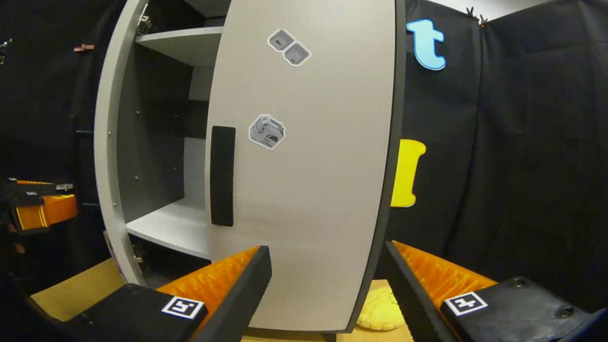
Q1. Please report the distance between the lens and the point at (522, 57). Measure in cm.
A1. 58.6 cm

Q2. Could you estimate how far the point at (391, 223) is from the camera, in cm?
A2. 99.2 cm

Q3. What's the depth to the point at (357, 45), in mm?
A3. 290 mm

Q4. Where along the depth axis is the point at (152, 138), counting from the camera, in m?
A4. 0.506 m

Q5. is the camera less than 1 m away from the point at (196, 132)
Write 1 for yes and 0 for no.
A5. 1

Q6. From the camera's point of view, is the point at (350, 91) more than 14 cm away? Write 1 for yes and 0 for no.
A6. 1

